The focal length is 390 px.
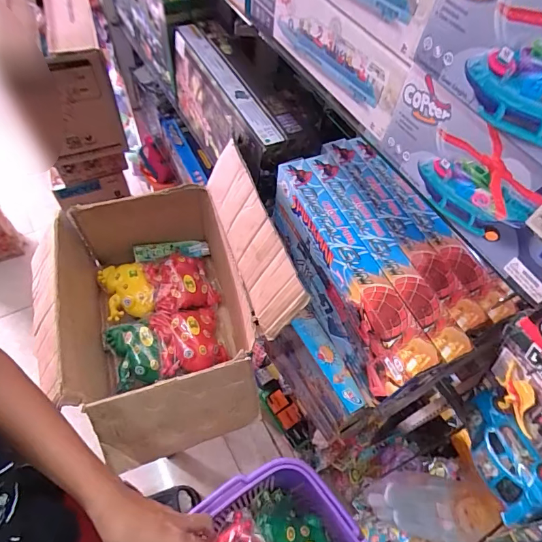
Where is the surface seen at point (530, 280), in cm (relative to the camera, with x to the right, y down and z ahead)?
(20.6, 0.7, 30.7)

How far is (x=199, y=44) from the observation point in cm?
85.6

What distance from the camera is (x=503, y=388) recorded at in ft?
1.652

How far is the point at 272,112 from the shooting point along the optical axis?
29.29 inches

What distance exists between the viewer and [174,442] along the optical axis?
0.656 metres

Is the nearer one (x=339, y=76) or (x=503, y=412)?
(x=339, y=76)

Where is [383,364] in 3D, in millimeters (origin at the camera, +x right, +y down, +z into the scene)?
(162, 135, 557)

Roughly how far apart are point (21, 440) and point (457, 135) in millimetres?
537

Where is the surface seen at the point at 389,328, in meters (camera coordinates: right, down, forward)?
(0.161, 0.078, 0.525)

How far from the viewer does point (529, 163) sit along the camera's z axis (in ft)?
0.889

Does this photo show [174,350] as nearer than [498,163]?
No

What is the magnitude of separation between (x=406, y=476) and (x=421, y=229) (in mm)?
665

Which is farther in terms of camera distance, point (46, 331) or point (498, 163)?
point (46, 331)

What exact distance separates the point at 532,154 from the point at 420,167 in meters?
0.106

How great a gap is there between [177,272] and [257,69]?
479 millimetres

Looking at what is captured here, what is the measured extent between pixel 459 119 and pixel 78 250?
30.88 inches

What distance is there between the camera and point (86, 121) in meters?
1.208

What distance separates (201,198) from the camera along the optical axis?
855 mm

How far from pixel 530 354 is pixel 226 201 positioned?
1.830 ft

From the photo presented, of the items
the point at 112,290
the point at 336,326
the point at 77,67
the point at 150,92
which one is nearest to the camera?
the point at 336,326

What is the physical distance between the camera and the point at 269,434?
131.9 cm

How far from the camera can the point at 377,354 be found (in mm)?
564

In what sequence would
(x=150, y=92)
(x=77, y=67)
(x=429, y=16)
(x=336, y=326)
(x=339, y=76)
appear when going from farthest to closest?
1. (x=150, y=92)
2. (x=77, y=67)
3. (x=336, y=326)
4. (x=339, y=76)
5. (x=429, y=16)
